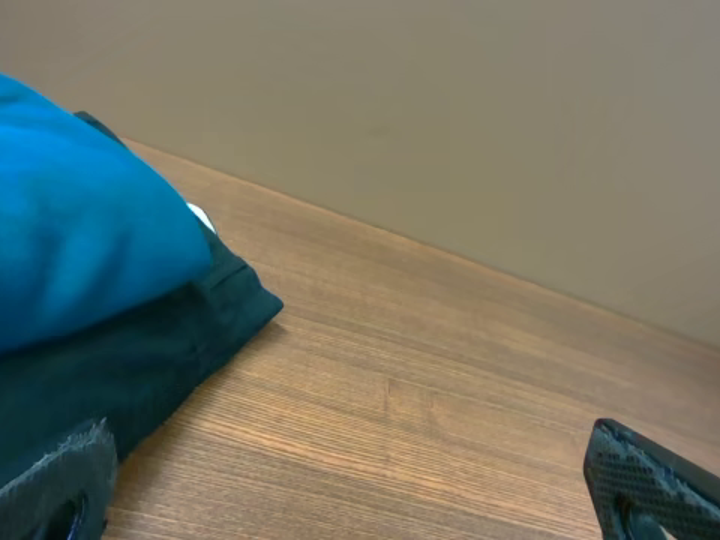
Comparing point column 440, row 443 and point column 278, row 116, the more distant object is point column 278, row 116.
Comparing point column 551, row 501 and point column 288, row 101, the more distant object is point column 288, row 101.
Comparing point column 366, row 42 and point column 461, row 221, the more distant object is point column 461, row 221.
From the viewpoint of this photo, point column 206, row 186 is 0.55 meters away.
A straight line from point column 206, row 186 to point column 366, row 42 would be 0.23 meters long.
